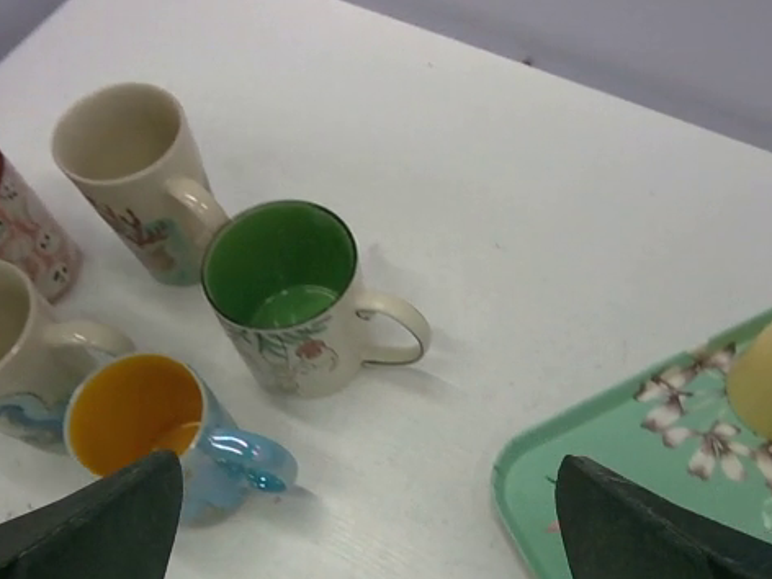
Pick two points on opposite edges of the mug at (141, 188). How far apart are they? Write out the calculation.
Actual size ~ 8.2 cm
Edge pixels: (105, 219), (194, 144)
Apparent size = sqrt((194 - 105)**2 + (219 - 144)**2) = 116 px
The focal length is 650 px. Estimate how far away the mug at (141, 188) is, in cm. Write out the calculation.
Distance from the camera = focal length * actual size / apparent size = 650 * 8.2 / 116 = 45.9 cm
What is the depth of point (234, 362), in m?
0.51
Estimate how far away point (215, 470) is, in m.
0.39
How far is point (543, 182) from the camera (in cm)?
56.3
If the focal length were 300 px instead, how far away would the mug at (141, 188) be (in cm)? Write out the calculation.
Distance from the camera = focal length * actual size / apparent size = 300 * 8.2 / 116 = 21.2 cm
